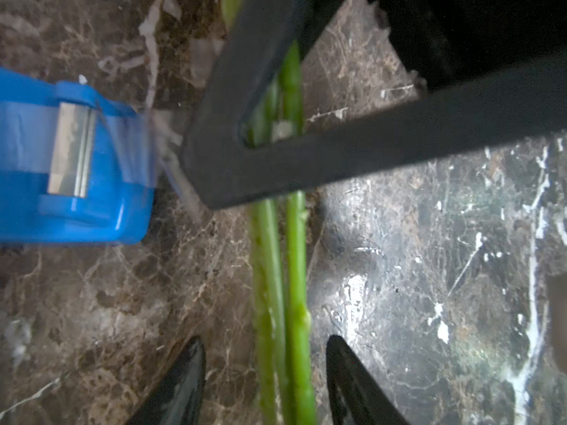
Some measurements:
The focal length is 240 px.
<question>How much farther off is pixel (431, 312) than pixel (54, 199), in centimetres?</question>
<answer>~8.1 cm</answer>
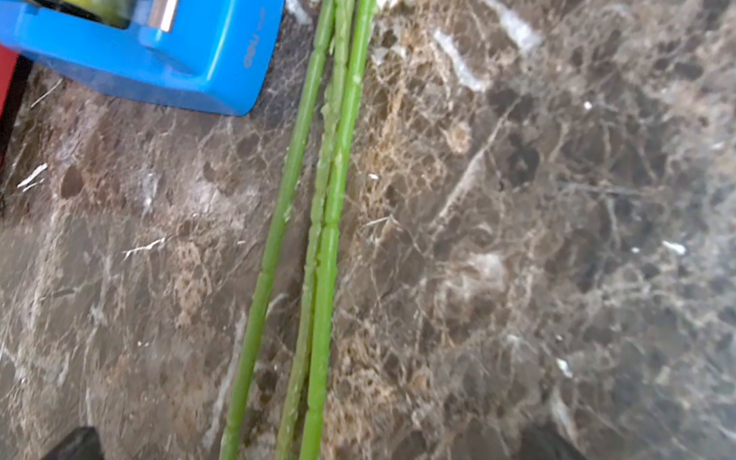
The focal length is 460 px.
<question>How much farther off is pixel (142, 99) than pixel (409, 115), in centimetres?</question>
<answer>~4.2 cm</answer>
